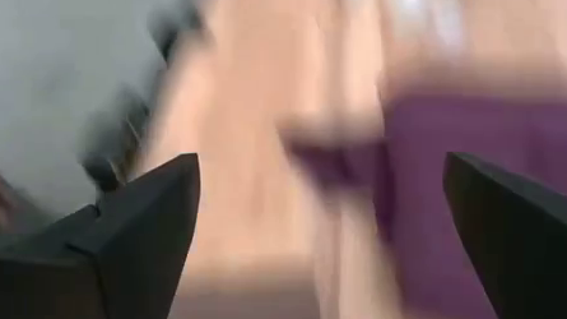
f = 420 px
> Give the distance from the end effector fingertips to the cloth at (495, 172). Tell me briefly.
About 4.1 centimetres straight-line.
